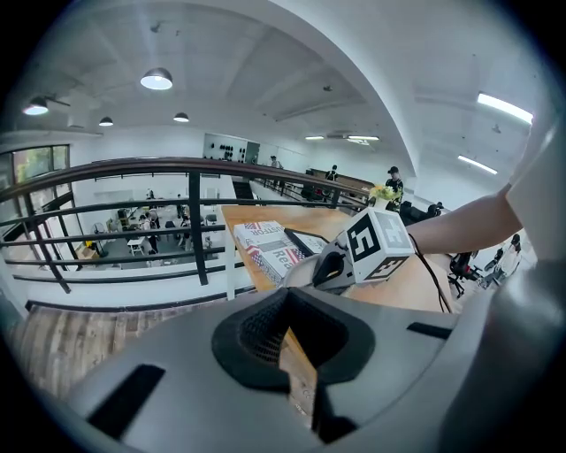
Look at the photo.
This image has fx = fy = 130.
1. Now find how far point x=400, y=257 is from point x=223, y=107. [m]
Around 6.936 m, point to point.
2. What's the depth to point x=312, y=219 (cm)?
Point x=312, y=219 sits about 79.8 cm away.
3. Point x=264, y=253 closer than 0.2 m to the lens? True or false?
false
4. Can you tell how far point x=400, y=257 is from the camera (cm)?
Roughly 13.3 cm from the viewpoint.
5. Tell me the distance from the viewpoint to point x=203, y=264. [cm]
Depth: 86.7 cm.
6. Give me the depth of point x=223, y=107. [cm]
Roughly 421.3 cm.
